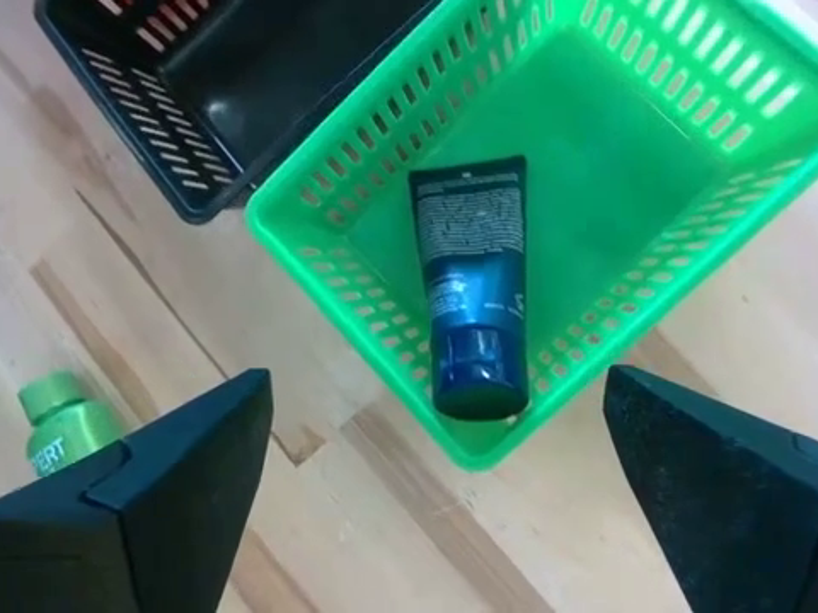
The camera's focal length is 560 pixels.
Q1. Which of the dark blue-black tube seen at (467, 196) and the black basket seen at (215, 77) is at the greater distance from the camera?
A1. The black basket is farther.

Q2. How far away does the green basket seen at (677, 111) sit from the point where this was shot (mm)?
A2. About 201mm.

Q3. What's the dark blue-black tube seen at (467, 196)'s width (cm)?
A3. Best guess: 3.1cm.

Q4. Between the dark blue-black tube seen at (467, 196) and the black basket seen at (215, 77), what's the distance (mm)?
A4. Somewhere around 130mm.

